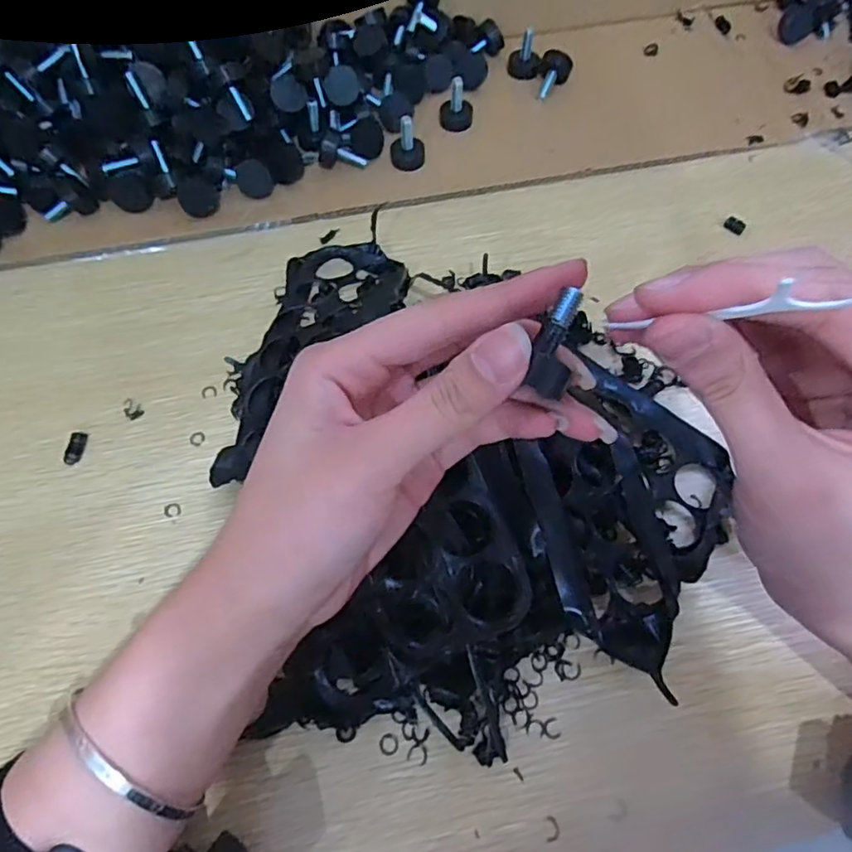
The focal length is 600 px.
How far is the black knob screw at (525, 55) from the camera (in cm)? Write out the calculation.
Opposite edges: (531, 28), (517, 80)
Physical span ~ 4.2 cm
Span in the image = sqrt((531 - 517)**2 + (80 - 28)**2) = 54 px
Distance from the camera = focal length * physical span / span in the image = 600 * 4.2 / 54 = 46.7 cm
